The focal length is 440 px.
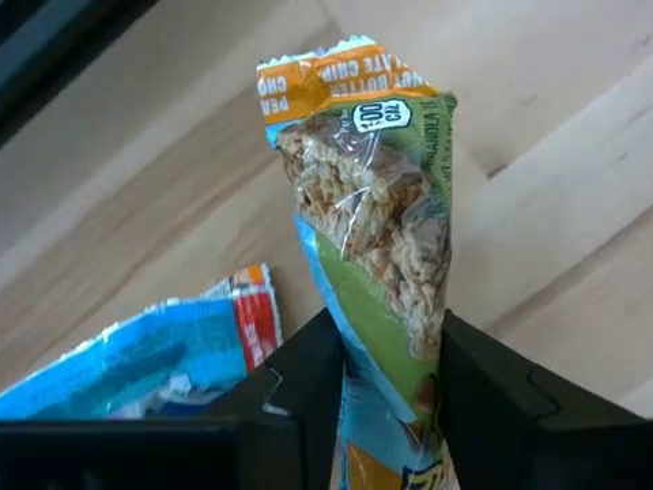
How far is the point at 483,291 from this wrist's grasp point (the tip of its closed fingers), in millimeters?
42

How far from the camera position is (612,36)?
119 mm

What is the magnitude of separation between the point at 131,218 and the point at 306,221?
0.071 metres

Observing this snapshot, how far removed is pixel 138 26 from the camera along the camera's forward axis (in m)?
0.121

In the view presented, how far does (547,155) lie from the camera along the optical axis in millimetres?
126

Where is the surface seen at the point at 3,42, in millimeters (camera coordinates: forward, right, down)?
(109, -78, -49)

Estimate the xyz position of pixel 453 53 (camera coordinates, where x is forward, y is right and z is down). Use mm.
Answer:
(121, 35, -53)

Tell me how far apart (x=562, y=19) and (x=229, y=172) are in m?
0.102

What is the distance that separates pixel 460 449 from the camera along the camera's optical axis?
0.080 m

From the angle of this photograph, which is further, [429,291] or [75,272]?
[75,272]

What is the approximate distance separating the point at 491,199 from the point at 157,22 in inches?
4.16

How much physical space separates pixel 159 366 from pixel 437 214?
0.283 feet

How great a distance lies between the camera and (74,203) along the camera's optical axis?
0.428ft

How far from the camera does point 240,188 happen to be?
0.129m

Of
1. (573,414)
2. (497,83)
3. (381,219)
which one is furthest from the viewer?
(497,83)

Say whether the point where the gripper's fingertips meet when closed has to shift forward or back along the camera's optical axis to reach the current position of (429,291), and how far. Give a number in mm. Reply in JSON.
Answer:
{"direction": "back", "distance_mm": 30}

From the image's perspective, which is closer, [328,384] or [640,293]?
[328,384]

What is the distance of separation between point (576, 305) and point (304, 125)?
105 millimetres

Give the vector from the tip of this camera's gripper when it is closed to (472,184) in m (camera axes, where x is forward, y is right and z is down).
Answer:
(0.019, 0.028, -0.038)

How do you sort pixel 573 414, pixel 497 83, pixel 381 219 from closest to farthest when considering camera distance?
pixel 573 414 < pixel 381 219 < pixel 497 83

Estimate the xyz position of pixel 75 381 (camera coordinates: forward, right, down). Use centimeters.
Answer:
(12.0, -6.8, 3.7)

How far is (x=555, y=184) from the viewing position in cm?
12.7

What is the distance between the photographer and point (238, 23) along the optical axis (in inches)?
4.75

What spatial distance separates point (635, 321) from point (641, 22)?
0.088 m

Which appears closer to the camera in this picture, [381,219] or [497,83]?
[381,219]

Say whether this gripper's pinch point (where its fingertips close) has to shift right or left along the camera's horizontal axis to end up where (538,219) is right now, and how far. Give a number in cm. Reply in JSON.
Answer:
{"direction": "right", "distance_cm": 4.9}

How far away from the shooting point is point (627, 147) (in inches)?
4.90
